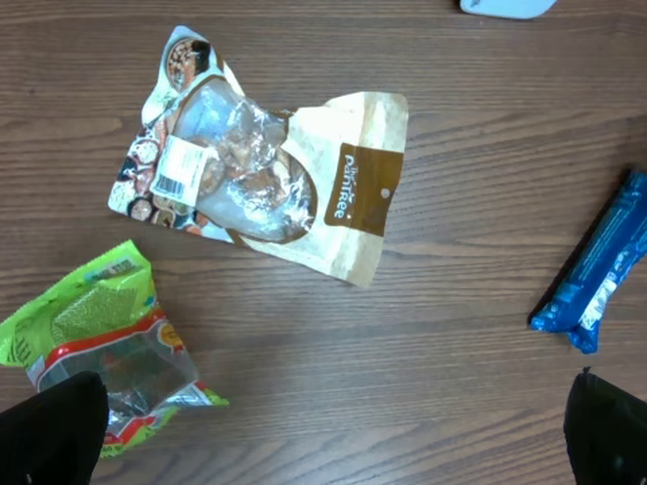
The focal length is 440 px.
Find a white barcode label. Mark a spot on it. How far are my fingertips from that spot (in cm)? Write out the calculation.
Where the fingertips would meet: at (326, 398), depth ≈ 9.5 cm
White barcode label: at (177, 175), depth ≈ 34.1 cm
Forward = object depth - fingertip depth = 34.1 - 9.5 = 24.6 cm
Right of the fingertips ≈ -11.9 cm
Down from the fingertips ≈ -8.7 cm
Total distance = √(forward² + right² + down²) = √(24.6² + (-11.9)² + (-8.7)²) = 28.7 cm
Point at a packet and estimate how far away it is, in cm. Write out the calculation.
Pixel: (267, 181)
Edge pixels: (141, 117), (392, 196)
Apparent span = √((392 - 141)² + (196 - 117)²) = 263 px
Physical span ≈ 21.4 cm
Depth = focal length × physical span / apparent span = 440 × 21.4 / 263 = 35.8 cm
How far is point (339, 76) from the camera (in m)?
0.397
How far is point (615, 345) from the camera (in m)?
0.427
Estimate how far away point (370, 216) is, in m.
0.376
